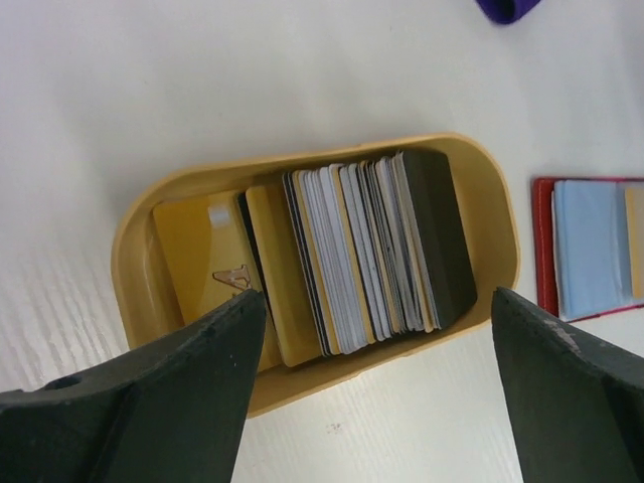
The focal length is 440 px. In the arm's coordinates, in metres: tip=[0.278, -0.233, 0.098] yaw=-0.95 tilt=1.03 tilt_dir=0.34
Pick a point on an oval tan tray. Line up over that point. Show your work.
Oval tan tray: pixel (145, 296)
Going straight down, the gripper lands at: (328, 293)
Gap right in the image ≈ -0.074 m
Gap up in the image ≈ -0.001 m
Image right, in the arm's axes = (cos(yaw), sin(yaw)) = (cos(-0.95), sin(-0.95)) = (0.582, -0.813)
Image up, in the arm's axes = (-sin(yaw), cos(yaw)) = (0.813, 0.582)
Move = gap right * image right + gap up * image up = -0.074 * (0.582, -0.813) + (-0.001) * (0.813, 0.582) = (-0.044, 0.060) m
Target = tip + move = (0.278, -0.233) + (-0.044, 0.060) = (0.234, -0.173) m
Distance to move = sqrt((-0.044)^2 + 0.060^2) = 0.074 m
Lined up already (within 0.02 m)? 0.074 >= 0.02, so no
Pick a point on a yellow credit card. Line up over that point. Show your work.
Yellow credit card: pixel (198, 221)
Going straight down, the gripper lands at: (328, 293)
Gap right in the image ≈ -0.055 m
Gap up in the image ≈ 0.032 m
Image right, in the arm's axes = (cos(yaw), sin(yaw)) = (cos(-0.95), sin(-0.95)) = (0.582, -0.813)
Image up, in the arm's axes = (-sin(yaw), cos(yaw)) = (0.813, 0.582)
Move = gap right * image right + gap up * image up = -0.055 * (0.582, -0.813) + 0.032 * (0.813, 0.582) = (-0.006, 0.063) m
Target = tip + move = (0.278, -0.233) + (-0.006, 0.063) = (0.272, -0.170) m
Distance to move = sqrt((-0.006)^2 + 0.063^2) = 0.063 m
Lined up already (within 0.02 m)? 0.063 >= 0.02, so no
